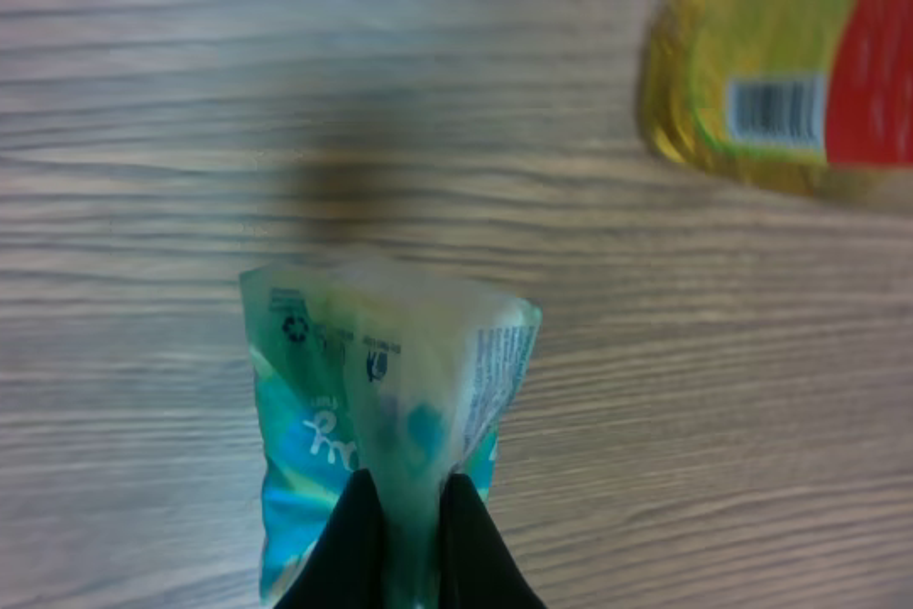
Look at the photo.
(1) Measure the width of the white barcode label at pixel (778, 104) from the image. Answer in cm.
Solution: 1.5 cm wide.
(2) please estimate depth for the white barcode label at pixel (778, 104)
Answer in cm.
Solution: That's 12.7 cm.
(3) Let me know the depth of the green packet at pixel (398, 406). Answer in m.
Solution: Its depth is about 0.083 m.
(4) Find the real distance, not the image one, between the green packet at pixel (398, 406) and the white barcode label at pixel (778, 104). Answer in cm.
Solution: Approximately 11.5 cm.
